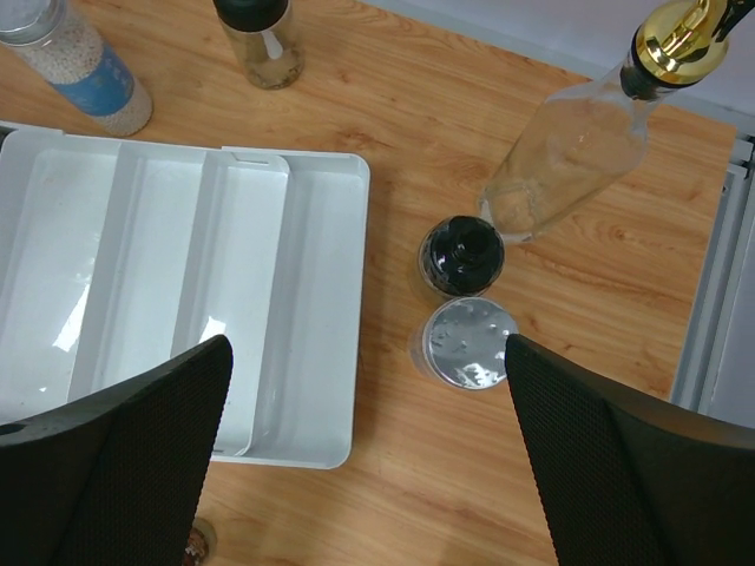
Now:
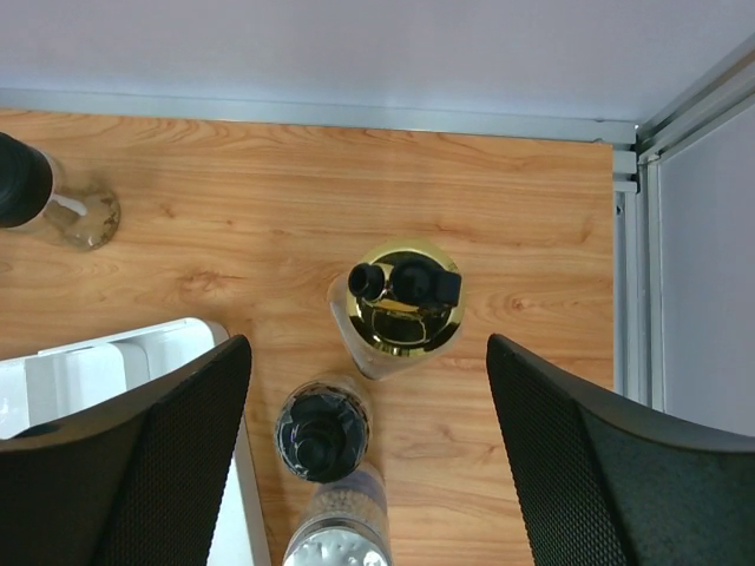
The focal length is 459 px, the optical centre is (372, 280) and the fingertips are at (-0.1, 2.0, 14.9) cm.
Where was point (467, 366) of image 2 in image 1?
[565, 272]
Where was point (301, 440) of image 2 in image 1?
[460, 243]
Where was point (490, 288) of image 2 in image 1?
[600, 214]
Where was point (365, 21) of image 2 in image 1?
out of view
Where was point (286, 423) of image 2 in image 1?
[443, 232]
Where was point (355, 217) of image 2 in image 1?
[500, 125]
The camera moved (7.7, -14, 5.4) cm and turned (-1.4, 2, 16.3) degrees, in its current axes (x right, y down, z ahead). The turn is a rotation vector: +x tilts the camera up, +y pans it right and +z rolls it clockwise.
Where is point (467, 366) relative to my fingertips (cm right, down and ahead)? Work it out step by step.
Same point in image 1: (565, 272)
Lens distortion: small
Without the rotation = (565, 272) rotated by (1.4, -2, -16.3) degrees = (536, 210)
Shift in y = 210 - 366 = -156 px
Pixels from centre = 210 - 280 = -70 px
Depth = (focal length · move down - pixels from centre · move ahead) / shift = (459 · (-14) - (-70) · 5.4) / (-156) = (-6426 - (-378)) / (-156) = -6048 / (-156) = 38.8 cm
Right of the camera = (x - centre x) · depth / focal length = (467 - 372) · 38.8 / 459 = 8.0 cm
Down from the camera = (y - centre y) · depth / focal length = (366 - 280) · 38.8 / 459 = 7.3 cm
From the fingertips = (right, down, depth) - fingertips = (8.0, 7.3, 38.8) - (-0.1, 2.0, 14.9) = (8.1, 5.3, 23.9) cm
Would the fingertips close on that exact spot? no
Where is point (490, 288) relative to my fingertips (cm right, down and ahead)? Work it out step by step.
Same point in image 1: (600, 214)
Lens distortion: small
Without the rotation = (600, 214) rotated by (1.4, -2, -16.3) degrees = (553, 145)
Shift in y = 145 - 288 = -143 px
Pixels from centre = 145 - 280 = -135 px
Depth = (focal length · move down - pixels from centre · move ahead) / shift = (459 · (-14) - (-135) · 5.4) / (-143) = (-6426 - (-729)) / (-143) = -5697 / (-143) = 39.8 cm
Right of the camera = (x - centre x) · depth / focal length = (490 - 372) · 39.8 / 459 = 10.2 cm
Down from the camera = (y - centre y) · depth / focal length = (288 - 280) · 39.8 / 459 = 0.7 cm
From the fingertips = (right, down, depth) - fingertips = (10.2, 0.7, 39.8) - (-0.1, 2.0, 14.9) = (10.3, -1.3, 24.9) cm
Would the fingertips close on that exact spot? no
